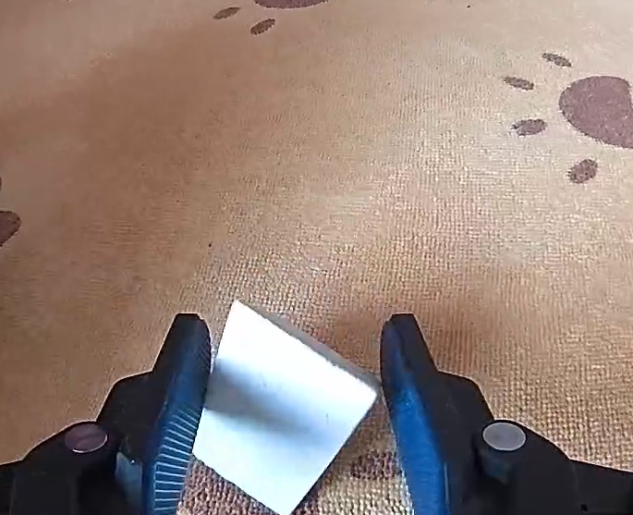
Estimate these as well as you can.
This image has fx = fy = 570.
estimated depth of the surface at column 568, row 128 (centimeters) = 18.5
sensor-to-surface at column 178, row 231 distance (centimeters) = 18.1
the surface at column 486, row 238 vs the surface at column 218, row 47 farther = surface at column 218, row 47
the surface at column 219, row 417 or the surface at column 349, row 257 nearer camera = surface at column 219, row 417
distance from camera to the surface at column 256, row 20 (centimeters) = 25.1
true distance the surface at column 178, row 231 to the surface at column 219, row 417 (centimeters) = 7.8
